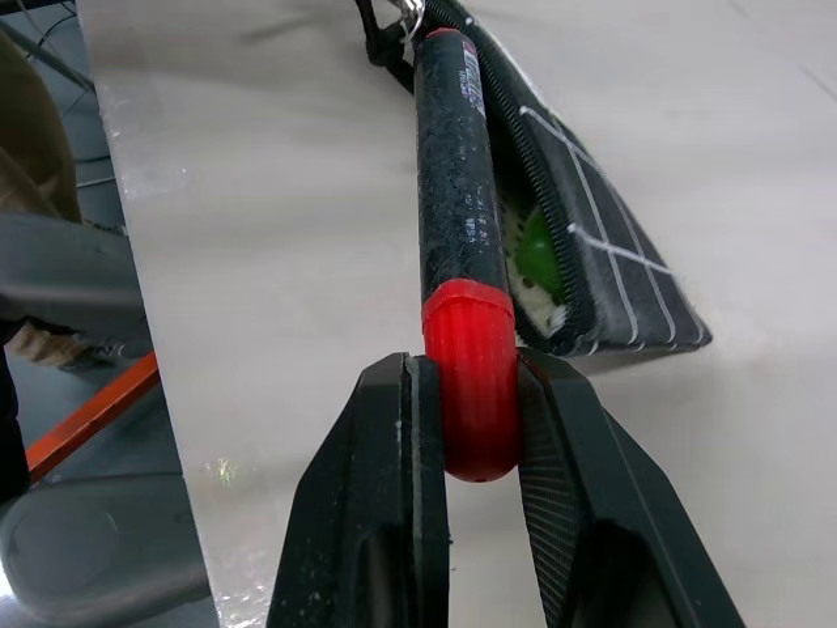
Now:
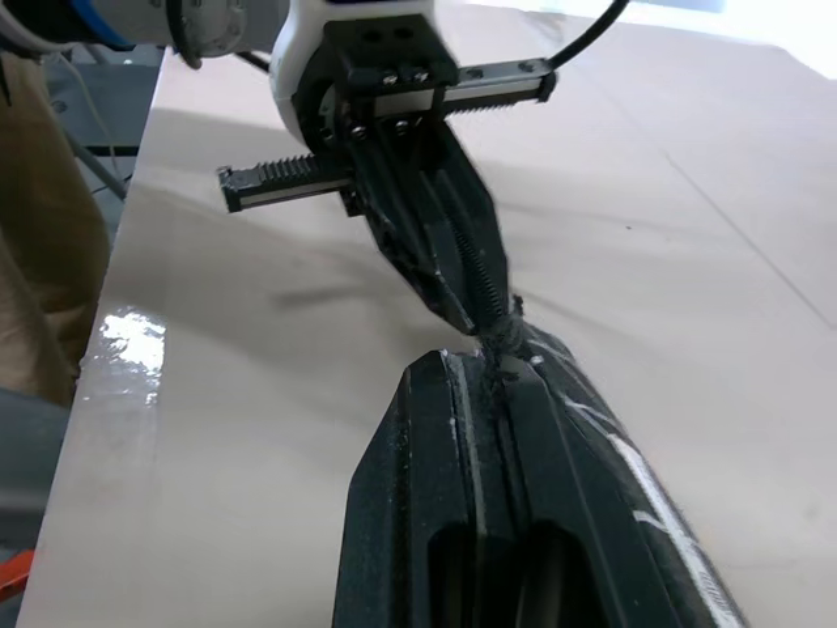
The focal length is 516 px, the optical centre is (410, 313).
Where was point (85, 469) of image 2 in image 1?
[141, 172]
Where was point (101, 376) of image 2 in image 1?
[125, 117]
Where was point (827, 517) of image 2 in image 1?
[689, 118]
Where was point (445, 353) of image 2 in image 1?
on the gripper
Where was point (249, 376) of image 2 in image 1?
[237, 96]
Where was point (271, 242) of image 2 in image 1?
out of view
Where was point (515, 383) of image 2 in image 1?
on the gripper
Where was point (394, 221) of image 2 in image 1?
out of view
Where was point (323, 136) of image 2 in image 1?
out of view
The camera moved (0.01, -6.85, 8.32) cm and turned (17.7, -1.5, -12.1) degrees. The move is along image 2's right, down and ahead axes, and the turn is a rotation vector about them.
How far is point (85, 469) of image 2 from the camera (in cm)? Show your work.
Match in image 1: (141, 172)
Lens distortion: small
Corrected for the turn = (141, 172) rotated by (-17.7, 1.5, 12.1) degrees = (188, 286)
Parallax in y = 286 - 469 = -183 px
Pixels from centre = 286 - 313 = -27 px
Depth = (focal length × move down - pixels from centre × move ahead) / parallax = (516 × (-6.85) - (-27) × 8.32) / (-183) = (-3534.6 - (-224.64)) / (-183) = -3309.96 / (-183) = 18.1 cm
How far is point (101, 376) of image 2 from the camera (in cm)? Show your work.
Match in image 1: (125, 117)
Lens distortion: small
Corrected for the turn = (125, 117) rotated by (-17.7, 1.5, 12.1) degrees = (191, 237)
Parallax in y = 237 - 376 = -139 px
Pixels from centre = 237 - 313 = -76 px
Depth = (focal length × move down - pixels from centre × move ahead) / parallax = (516 × (-6.85) - (-76) × 8.32) / (-139) = (-3534.6 - (-632.32)) / (-139) = -2902.28 / (-139) = 20.9 cm
